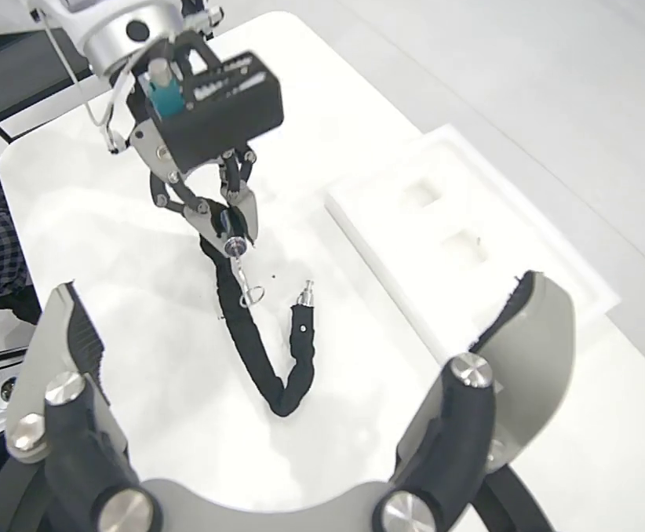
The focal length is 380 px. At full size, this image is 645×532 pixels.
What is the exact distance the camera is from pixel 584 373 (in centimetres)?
44.5

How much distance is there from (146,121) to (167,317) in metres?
0.28

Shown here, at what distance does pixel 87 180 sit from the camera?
1.788 feet

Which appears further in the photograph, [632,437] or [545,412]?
[632,437]

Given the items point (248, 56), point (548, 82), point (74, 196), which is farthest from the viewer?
point (548, 82)

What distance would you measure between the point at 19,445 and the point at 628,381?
563 millimetres

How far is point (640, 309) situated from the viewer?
3.572ft

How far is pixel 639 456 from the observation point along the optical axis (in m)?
0.41

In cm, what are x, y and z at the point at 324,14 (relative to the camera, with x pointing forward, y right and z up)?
(157.0, 0.6, 108.0)

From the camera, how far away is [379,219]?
483mm

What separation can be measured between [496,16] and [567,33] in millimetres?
286

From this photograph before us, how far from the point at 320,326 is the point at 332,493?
0.598 feet

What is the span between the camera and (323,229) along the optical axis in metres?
0.52

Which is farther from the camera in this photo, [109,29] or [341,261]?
[341,261]

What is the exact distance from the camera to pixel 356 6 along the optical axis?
5.199 feet

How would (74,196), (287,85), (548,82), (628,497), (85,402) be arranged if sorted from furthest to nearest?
(548,82) > (287,85) > (74,196) > (628,497) > (85,402)

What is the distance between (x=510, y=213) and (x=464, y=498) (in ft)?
1.57

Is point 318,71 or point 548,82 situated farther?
point 548,82

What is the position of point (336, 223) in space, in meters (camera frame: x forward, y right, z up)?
(0.520, 0.015, 0.059)

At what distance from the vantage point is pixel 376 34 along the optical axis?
4.976ft

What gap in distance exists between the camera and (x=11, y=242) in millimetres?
633

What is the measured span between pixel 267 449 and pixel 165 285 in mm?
242

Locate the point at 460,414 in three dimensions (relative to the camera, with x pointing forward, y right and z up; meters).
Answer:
(0.077, 0.027, -0.030)
